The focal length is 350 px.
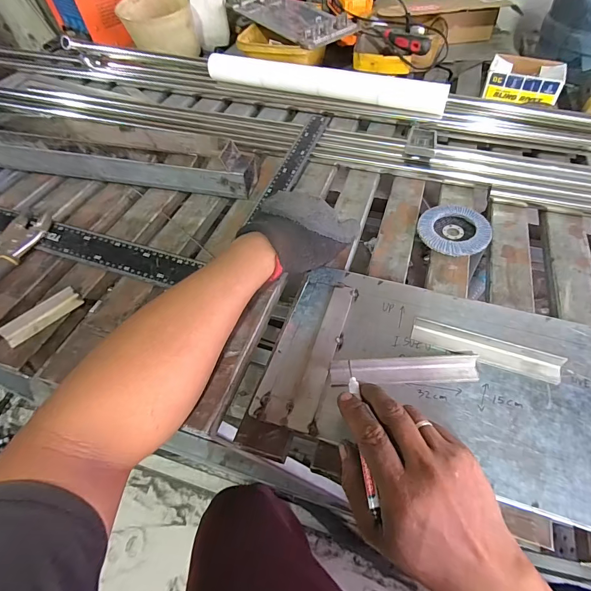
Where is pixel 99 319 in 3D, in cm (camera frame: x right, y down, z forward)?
(-22.7, 2.5, 44.0)

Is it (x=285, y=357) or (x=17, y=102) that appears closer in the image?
(x=285, y=357)

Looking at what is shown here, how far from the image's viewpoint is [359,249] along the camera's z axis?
525 millimetres

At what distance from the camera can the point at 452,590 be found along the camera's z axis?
246mm

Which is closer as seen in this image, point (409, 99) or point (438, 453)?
point (438, 453)

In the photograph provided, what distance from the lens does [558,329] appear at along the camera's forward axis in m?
0.37

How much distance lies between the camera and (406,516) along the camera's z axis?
0.782 feet

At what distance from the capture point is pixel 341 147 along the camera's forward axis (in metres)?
0.59

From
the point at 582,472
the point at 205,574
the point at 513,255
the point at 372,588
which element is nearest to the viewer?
the point at 582,472

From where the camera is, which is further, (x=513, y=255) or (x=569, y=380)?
(x=513, y=255)

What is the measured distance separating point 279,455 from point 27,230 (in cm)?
46.2

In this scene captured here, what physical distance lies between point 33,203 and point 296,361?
507mm

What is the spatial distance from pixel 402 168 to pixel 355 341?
32.5 cm

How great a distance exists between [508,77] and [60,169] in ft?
2.60

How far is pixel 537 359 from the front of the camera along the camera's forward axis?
347 mm

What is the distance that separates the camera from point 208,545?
22.50 inches

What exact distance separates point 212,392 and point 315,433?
0.11 metres

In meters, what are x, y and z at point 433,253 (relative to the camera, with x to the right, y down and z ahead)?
(0.188, -0.058, 0.456)

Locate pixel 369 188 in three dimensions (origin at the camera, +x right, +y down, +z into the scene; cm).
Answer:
(12.0, -17.4, 54.6)

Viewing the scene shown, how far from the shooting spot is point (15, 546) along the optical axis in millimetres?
237

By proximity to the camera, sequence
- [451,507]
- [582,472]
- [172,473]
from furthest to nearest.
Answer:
[172,473] > [582,472] > [451,507]

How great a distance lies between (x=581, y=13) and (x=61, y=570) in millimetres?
1071

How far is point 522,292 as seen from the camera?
411 mm
